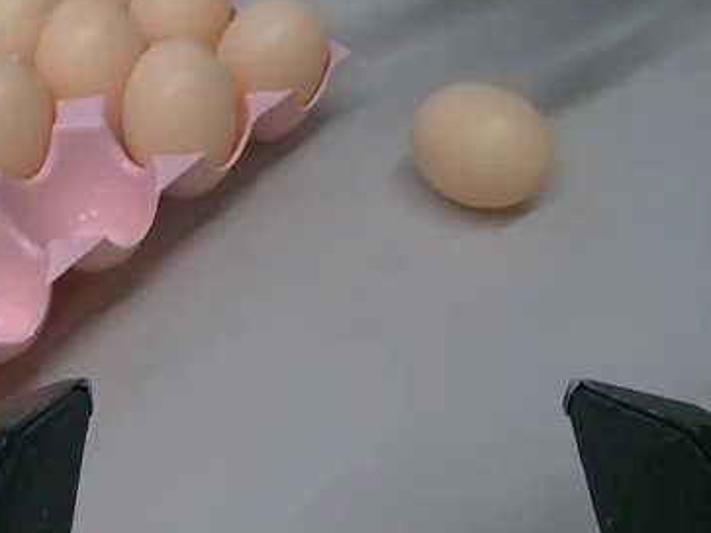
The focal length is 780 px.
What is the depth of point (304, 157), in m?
0.278
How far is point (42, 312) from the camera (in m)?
0.219
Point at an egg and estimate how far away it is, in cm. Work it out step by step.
Position in the image: (480, 140)
Endpoints: (412, 146), (553, 146)
Size in the image = 553 - 412 = 141 px
True size: about 4.3 cm
Distance from the camera = focal length * true size / size in the image = 780 * 4.3 / 141 = 23.8 cm
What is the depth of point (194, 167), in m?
0.238
